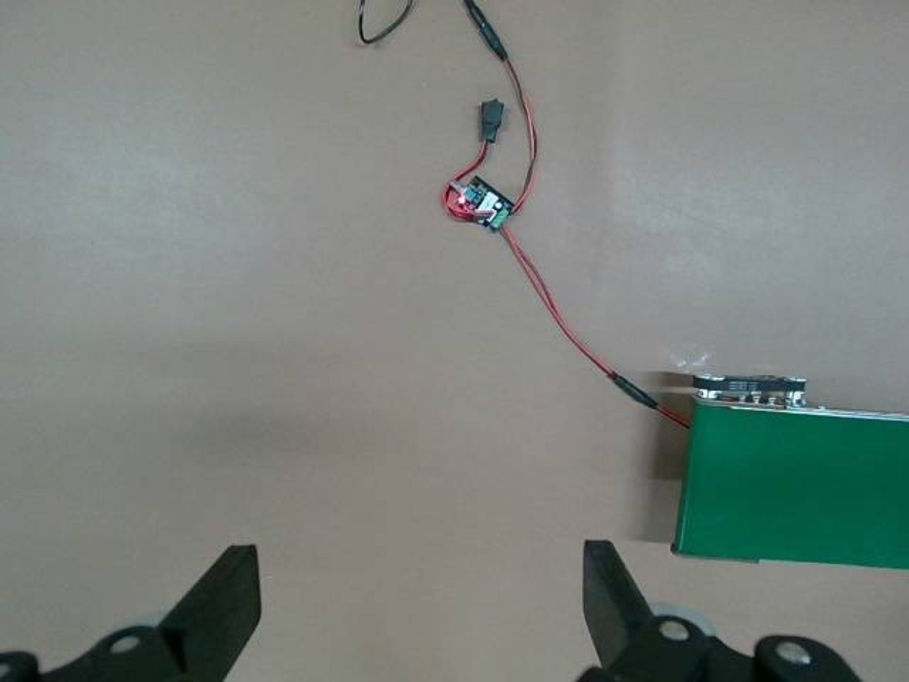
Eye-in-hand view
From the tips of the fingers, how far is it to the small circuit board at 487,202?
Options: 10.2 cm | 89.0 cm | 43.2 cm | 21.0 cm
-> 43.2 cm
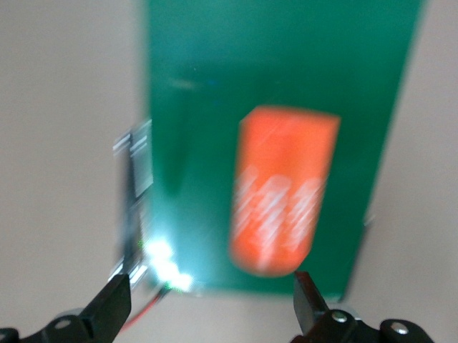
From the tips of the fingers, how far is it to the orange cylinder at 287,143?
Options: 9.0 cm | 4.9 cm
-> 9.0 cm
